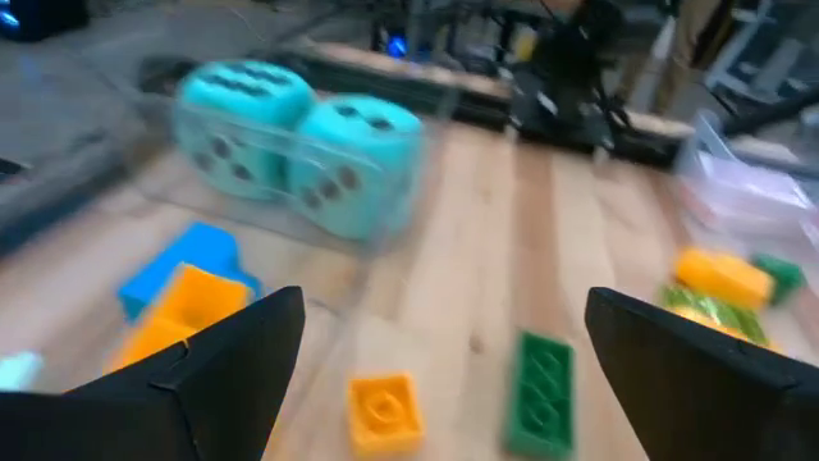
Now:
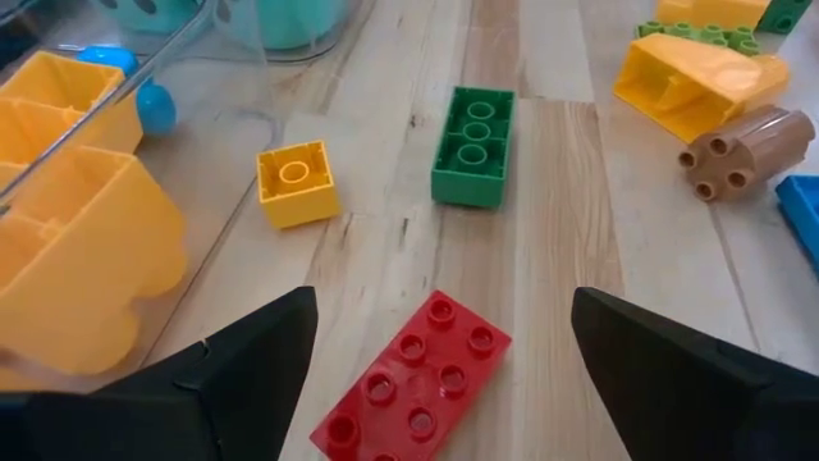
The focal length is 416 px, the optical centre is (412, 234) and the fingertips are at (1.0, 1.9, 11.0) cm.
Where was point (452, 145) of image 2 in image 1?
[525, 397]
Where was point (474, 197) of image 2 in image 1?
[539, 455]
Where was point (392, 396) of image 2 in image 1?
out of view
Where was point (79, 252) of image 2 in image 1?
out of view
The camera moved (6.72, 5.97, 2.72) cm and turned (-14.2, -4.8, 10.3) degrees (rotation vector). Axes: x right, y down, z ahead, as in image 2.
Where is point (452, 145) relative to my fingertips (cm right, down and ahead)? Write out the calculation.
In image 1: (525, 397)
Lens distortion: small
Corrected for the turn = (525, 397) rotated by (14.2, 4.8, -10.3) degrees = (573, 265)
Shift in x = 573 − 452 = 121 px
Pixels from centre = 573 − 412 = 161 px
Depth = (focal length × move right − pixels from centre × move ahead) ÷ shift = (416 × 6.72 − 161 × 2.72) ÷ 121 = (2795.52 − 437.92) ÷ 121 = 2357.6 ÷ 121 = 19.5 cm
Right of the camera = (x − centre x) × depth ÷ focal length = (452 − 412) × 19.5 ÷ 416 = 1.9 cm
Down from the camera = (y − centre y) × depth ÷ focal length = (145 − 234) × 19.5 ÷ 416 = -4.2 cm
Offset = (right, down, depth) − fingertips = (1.9, -4.2, 19.5) − (1.0, 1.9, 11.0) = (0.9, -6.1, 8.5) cm
Between the fingers? no
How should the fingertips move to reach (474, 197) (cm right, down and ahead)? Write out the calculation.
In image 1: (539, 455)
Lens distortion: small
Corrected for the turn = (539, 455) rotated by (14.2, 4.8, -10.3) degrees = (592, 314)
Shift in x = 592 − 474 = 118 px
Pixels from centre = 592 − 412 = 180 px
Depth = (focal length × move right − pixels from centre × move ahead) ÷ shift = (416 × 6.72 − 180 × 2.72) ÷ 118 = (2795.52 − 489.6) ÷ 118 = 2305.92 ÷ 118 = 19.5 cm
Right of the camera = (x − centre x) × depth ÷ focal length = (474 − 412) × 19.5 ÷ 416 = 2.9 cm
Down from the camera = (y − centre y) × depth ÷ focal length = (197 − 234) × 19.5 ÷ 416 = -1.7 cm
Offset = (right, down, depth) − fingertips = (2.9, -1.7, 19.5) − (1.0, 1.9, 11.0) = (1.9, -3.6, 8.5) cm
Between the fingers? no
